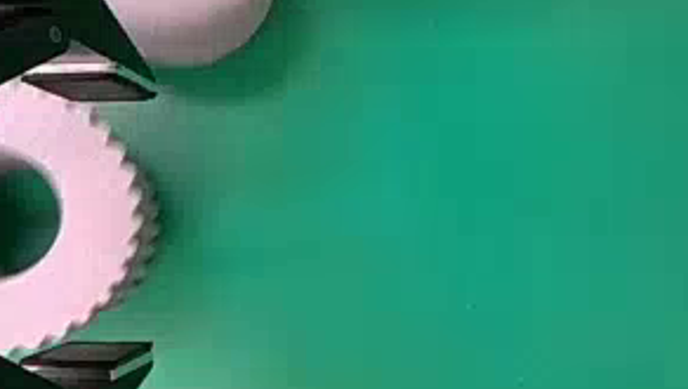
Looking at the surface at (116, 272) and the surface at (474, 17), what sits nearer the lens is the surface at (116, 272).
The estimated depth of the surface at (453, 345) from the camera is 0.280 m.
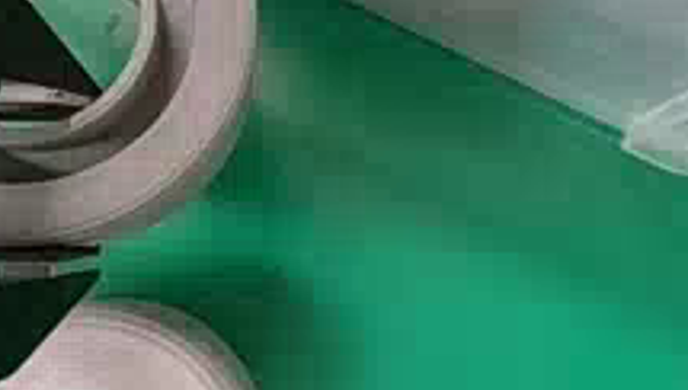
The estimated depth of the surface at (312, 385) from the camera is 0.244 m.
